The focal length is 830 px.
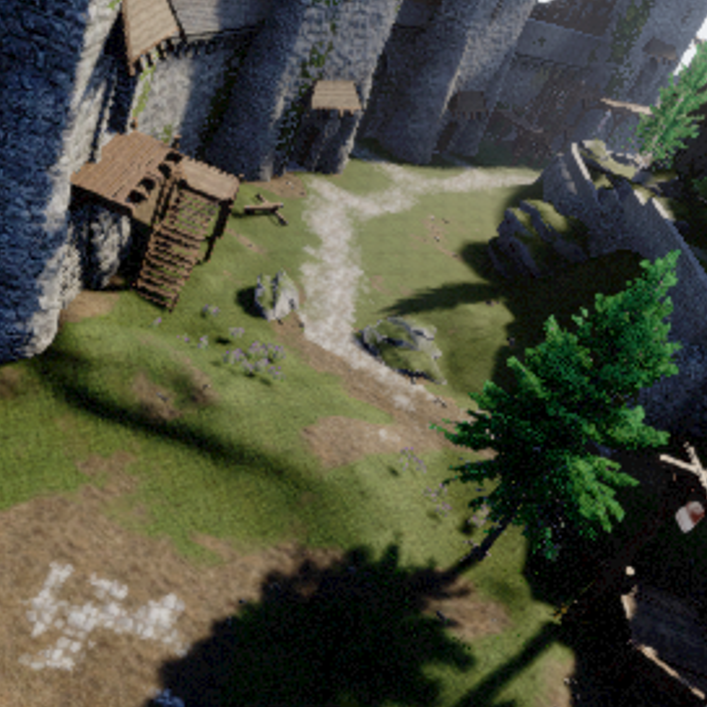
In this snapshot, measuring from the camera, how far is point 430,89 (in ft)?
208

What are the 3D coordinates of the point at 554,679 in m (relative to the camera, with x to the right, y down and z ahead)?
(5.71, 9.49, 23.73)

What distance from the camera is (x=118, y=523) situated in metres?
23.0

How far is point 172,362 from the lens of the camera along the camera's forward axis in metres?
28.7

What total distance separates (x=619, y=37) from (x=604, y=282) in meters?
46.5

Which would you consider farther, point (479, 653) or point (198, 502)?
point (198, 502)

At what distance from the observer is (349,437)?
98.3 feet

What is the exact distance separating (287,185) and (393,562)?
30.8 metres

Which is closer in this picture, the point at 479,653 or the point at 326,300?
the point at 479,653

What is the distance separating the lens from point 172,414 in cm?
2733

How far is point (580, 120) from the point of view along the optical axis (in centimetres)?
8423

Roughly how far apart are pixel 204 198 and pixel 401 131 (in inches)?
1230

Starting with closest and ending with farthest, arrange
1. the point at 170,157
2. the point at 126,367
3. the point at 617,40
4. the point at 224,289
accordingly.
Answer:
1. the point at 126,367
2. the point at 170,157
3. the point at 224,289
4. the point at 617,40

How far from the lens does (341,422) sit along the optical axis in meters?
31.0

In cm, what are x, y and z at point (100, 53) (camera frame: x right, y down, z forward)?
(-733, -841, 2411)

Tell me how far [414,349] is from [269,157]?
17351 mm

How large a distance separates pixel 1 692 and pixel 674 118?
48750mm

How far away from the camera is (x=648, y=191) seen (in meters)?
53.2

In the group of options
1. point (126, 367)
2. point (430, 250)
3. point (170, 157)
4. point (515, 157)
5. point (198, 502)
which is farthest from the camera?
point (515, 157)

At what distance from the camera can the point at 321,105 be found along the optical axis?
165ft

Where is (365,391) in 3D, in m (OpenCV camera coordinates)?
(0.32, 1.72, 34.93)

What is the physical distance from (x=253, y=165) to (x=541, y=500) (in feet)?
101
